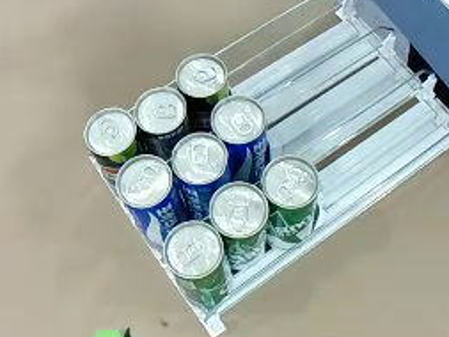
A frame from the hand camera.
[request] If someone said the bare rails at 352,100 is to the right of the cans at 201,178 in this photo, would they be wrong?
[reply] no
[request] Which is horizontally closer to the left edge of the image, the bare rails at 352,100 or the cans at 201,178?
[reply] the cans
